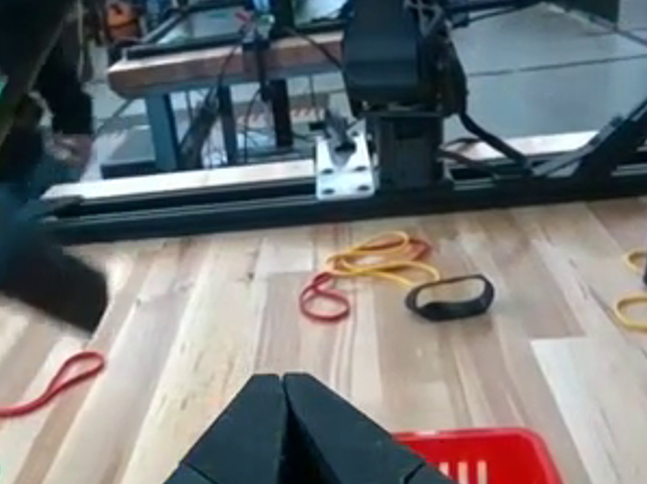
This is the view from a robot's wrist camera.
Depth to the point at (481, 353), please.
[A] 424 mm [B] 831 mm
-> [A]
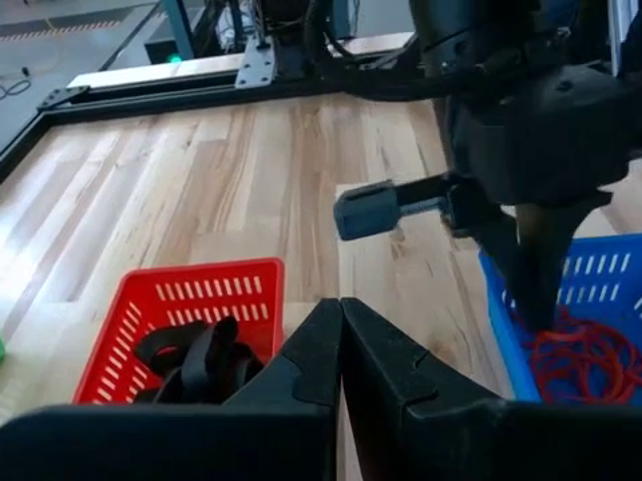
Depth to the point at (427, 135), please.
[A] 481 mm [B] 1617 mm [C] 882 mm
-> [A]
